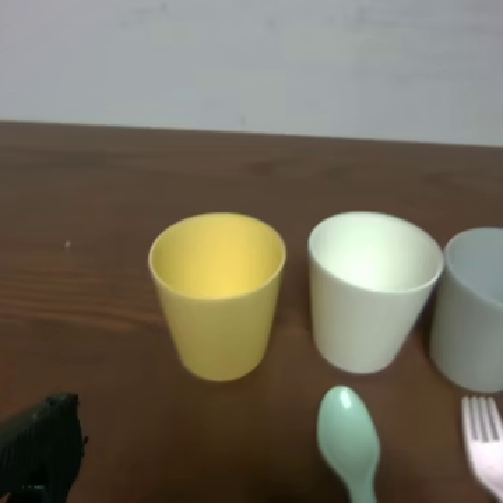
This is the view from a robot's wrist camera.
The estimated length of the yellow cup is 99 mm.
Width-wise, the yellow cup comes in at 66 mm.
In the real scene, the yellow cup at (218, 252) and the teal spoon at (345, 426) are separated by 131 mm, point to point.
